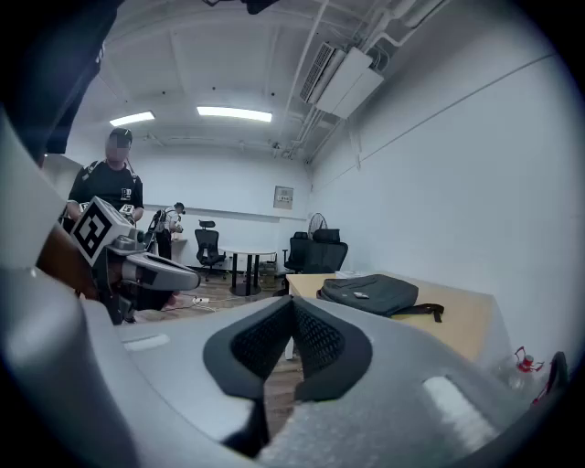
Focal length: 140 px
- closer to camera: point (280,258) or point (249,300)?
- point (249,300)
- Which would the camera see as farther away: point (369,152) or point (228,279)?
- point (228,279)
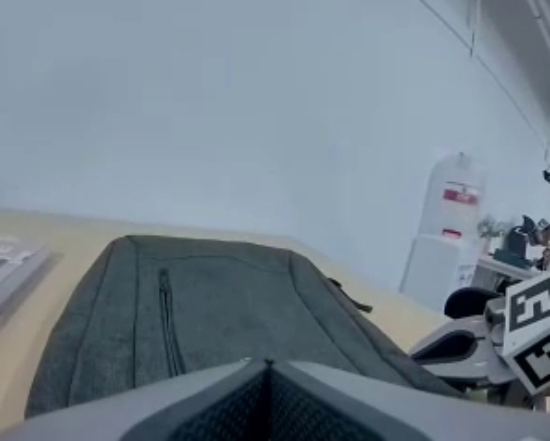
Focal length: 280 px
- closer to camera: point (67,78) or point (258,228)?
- point (67,78)
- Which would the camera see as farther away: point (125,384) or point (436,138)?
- point (436,138)
